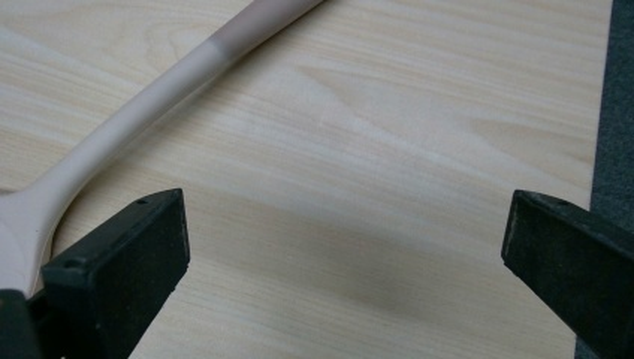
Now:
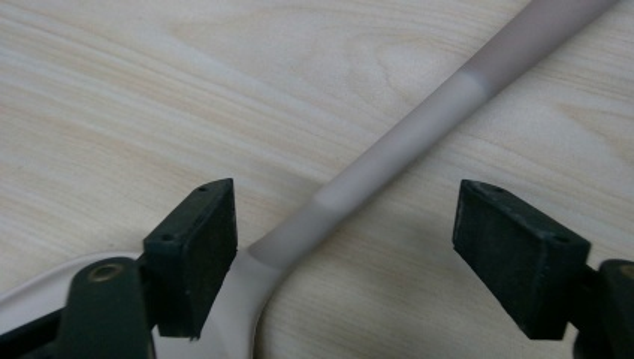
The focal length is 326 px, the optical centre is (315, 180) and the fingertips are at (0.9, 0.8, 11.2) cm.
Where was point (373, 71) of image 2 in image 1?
[165, 49]
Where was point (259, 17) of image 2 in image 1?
[78, 12]
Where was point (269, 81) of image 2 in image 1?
[84, 59]
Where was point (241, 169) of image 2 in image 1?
[55, 127]
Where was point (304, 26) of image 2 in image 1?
[114, 18]
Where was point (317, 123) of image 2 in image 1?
[120, 89]
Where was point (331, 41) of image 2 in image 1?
[135, 28]
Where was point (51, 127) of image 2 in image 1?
out of view
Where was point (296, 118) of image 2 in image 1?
[103, 86]
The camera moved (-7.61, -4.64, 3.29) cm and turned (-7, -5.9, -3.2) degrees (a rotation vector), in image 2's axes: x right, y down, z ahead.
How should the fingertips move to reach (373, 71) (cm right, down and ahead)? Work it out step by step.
In image 1: (165, 49)
Lens distortion: small
Without the rotation = (165, 49) rotated by (7, 5.9, 3.2) degrees = (205, -1)
Parallax in x = 205 - 373 = -168 px
Pixels from centre = 205 - 315 = -110 px
Depth = (focal length * move right - pixels from centre * move ahead) / parallax = (326 * (-7.61) - (-110) * 3.29) / (-168) = (-2480.86 - (-361.9)) / (-168) = -2118.96 / (-168) = 12.6 cm
Right of the camera = (x - centre x) * depth / focal length = (373 - 315) * 12.6 / 326 = 2.2 cm
Down from the camera = (y - centre y) * depth / focal length = (71 - 180) * 12.6 / 326 = -4.2 cm
Offset = (right, down, depth) - fingertips = (2.2, -4.2, 12.6) - (0.9, 0.8, 11.2) = (1.3, -5.0, 1.4) cm
If I closed now, would that point be between the fingertips? no
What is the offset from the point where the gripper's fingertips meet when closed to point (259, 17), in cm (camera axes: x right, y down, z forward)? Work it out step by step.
In image 1: (78, 12)
Lens distortion: small
Without the rotation = (78, 12) rotated by (7, 5.9, 3.2) degrees = (121, -41)
Parallax in x = 121 - 259 = -138 px
Pixels from centre = 121 - 315 = -194 px
Depth = (focal length * move right - pixels from centre * move ahead) / parallax = (326 * (-7.61) - (-194) * 3.29) / (-138) = (-2480.86 - (-638.26)) / (-138) = -1842.6 / (-138) = 13.4 cm
Right of the camera = (x - centre x) * depth / focal length = (259 - 315) * 13.4 / 326 = -2.3 cm
Down from the camera = (y - centre y) * depth / focal length = (17 - 180) * 13.4 / 326 = -6.7 cm
Offset = (right, down, depth) - fingertips = (-2.3, -6.7, 13.4) - (0.9, 0.8, 11.2) = (-3.2, -7.5, 2.2) cm
If I closed now, would that point be between the fingertips? no
